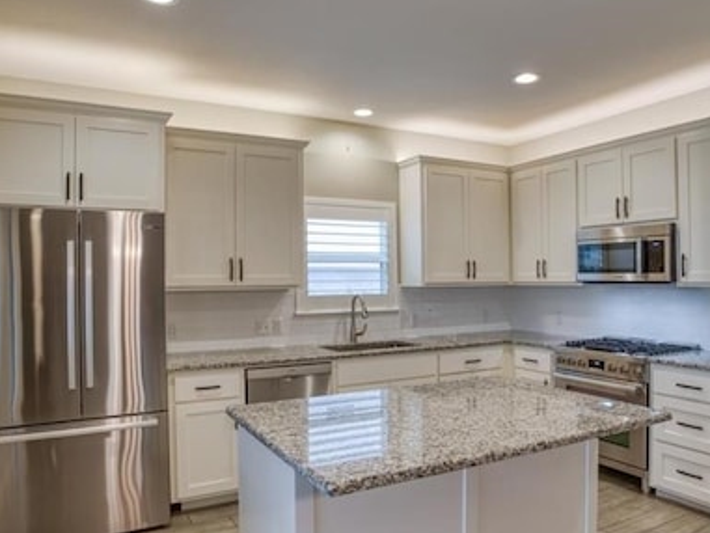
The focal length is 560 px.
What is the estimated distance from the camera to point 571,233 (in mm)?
4583

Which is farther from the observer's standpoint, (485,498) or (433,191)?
(433,191)

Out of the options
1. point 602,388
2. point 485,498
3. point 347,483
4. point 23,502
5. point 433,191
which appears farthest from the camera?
point 433,191

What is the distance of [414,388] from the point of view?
2.77 meters

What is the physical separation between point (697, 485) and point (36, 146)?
4.38 m

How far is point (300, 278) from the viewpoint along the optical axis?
13.7 ft

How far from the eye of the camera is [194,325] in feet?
13.5

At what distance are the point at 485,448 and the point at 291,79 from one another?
9.38 ft

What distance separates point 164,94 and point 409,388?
2.82m

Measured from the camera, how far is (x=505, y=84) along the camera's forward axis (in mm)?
3974

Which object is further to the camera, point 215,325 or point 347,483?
point 215,325

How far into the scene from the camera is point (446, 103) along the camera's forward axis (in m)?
4.40

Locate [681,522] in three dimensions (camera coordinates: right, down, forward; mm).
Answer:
(1942, 1529, 3324)

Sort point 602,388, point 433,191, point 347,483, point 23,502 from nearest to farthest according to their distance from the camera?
1. point 347,483
2. point 23,502
3. point 602,388
4. point 433,191

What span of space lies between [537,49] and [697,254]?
5.57ft

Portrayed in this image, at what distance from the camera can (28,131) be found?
123 inches

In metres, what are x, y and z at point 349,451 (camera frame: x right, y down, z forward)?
(-0.02, 0.58, 1.75)

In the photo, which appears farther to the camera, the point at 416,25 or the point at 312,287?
the point at 312,287

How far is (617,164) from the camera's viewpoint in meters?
4.20

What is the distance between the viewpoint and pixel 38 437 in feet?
9.98

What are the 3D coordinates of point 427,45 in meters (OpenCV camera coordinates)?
(0.42, -1.29, 3.31)

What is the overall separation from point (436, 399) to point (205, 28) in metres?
2.27

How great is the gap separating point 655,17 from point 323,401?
2.58 metres
